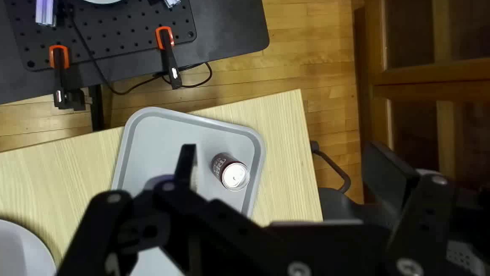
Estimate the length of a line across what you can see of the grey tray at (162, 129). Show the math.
Actual size ≈ 30.5 cm
Edge pixels: (120, 146), (260, 176)
Size in pixels = √((260 - 120)² + (176 - 146)²) = 143 px
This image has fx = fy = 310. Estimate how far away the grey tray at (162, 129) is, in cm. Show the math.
Depth = focal length × actual size / size in pixels = 310 × 30.5 / 143 = 66.1 cm
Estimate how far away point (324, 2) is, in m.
1.484
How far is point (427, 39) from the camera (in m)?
1.164
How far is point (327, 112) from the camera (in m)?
1.523
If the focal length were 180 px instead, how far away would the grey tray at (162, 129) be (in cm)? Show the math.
Depth = focal length × actual size / size in pixels = 180 × 30.5 / 143 = 38.4 cm
